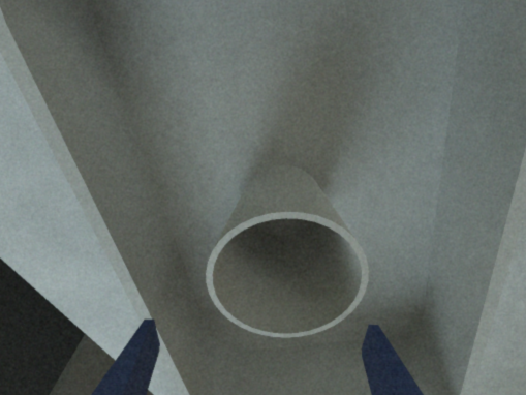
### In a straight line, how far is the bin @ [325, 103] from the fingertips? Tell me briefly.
Roughly 130 mm.

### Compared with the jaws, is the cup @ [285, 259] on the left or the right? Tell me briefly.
I'm going with right.

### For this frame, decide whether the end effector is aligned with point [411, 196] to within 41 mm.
No

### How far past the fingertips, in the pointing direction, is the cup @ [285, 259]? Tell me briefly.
Estimated 84 mm.

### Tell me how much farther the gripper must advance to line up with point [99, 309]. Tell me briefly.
Looks like 113 mm.

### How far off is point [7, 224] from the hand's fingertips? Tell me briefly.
The fingertips are 215 mm from point [7, 224].

